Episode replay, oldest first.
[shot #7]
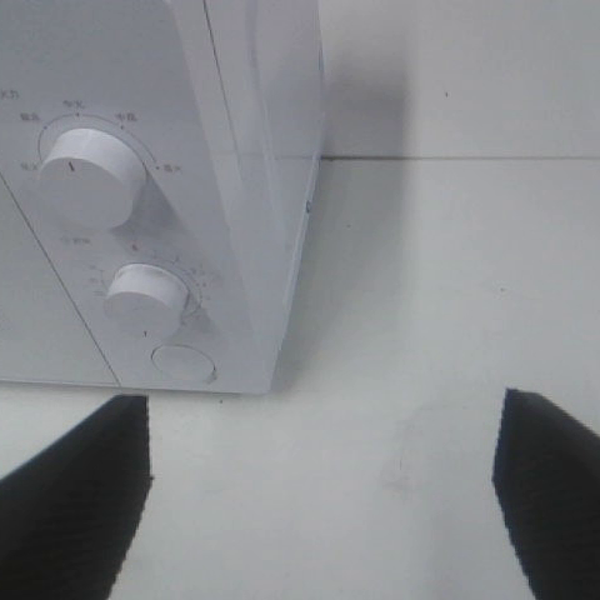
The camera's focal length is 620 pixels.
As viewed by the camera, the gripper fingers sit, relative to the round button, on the right.
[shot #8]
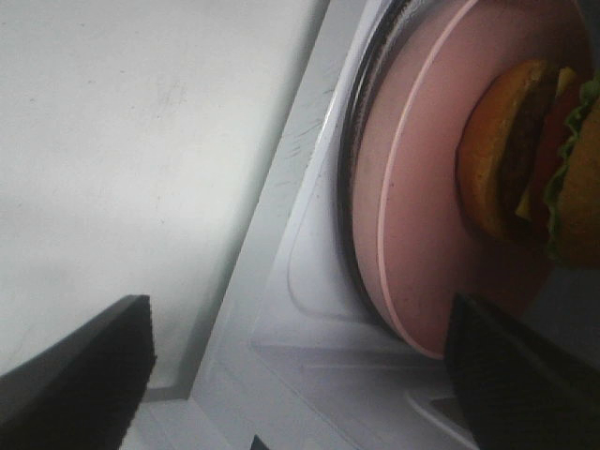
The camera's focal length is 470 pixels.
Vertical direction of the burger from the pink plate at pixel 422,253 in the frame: up
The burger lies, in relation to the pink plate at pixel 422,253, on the right side of it in the image.
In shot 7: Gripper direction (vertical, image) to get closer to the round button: up.
